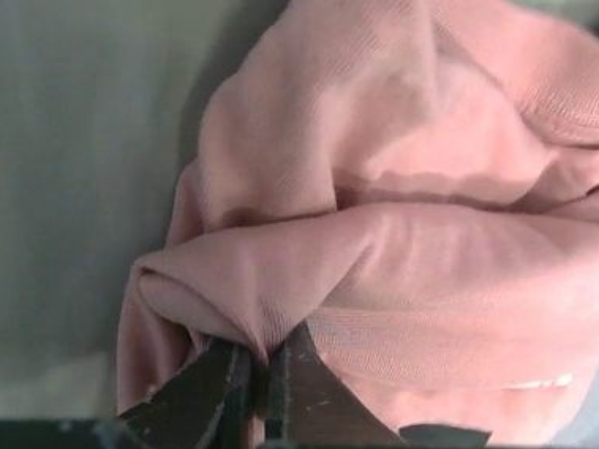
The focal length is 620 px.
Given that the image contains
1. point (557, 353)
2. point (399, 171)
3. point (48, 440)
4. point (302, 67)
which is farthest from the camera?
point (557, 353)

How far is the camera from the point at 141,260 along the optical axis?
124 mm

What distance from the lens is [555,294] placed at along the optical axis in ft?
0.56

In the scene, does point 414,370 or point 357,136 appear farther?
point 414,370

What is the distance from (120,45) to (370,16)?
0.04 metres

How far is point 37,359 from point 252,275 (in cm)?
5.5

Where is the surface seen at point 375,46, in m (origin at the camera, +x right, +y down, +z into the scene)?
(0.014, -0.033, 0.115)

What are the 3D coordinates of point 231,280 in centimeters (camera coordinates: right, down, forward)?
(-1.3, 1.1, 11.6)

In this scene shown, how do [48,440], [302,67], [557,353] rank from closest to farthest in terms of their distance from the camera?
[48,440]
[302,67]
[557,353]

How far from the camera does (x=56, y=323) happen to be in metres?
0.13

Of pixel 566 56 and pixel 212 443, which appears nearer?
pixel 212 443

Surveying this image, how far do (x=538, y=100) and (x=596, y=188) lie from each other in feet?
0.14

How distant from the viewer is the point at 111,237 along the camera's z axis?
0.417 ft

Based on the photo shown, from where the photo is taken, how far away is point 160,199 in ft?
0.42

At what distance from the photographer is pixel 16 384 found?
0.14 m

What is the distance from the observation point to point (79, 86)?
105 mm

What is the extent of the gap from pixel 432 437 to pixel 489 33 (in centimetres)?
11.9

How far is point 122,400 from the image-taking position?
14.0 cm

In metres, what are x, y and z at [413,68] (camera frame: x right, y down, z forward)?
(0.023, -0.031, 0.124)

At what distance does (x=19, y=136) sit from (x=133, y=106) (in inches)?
0.80

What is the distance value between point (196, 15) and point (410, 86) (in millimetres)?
45

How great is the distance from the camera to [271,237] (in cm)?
12.3
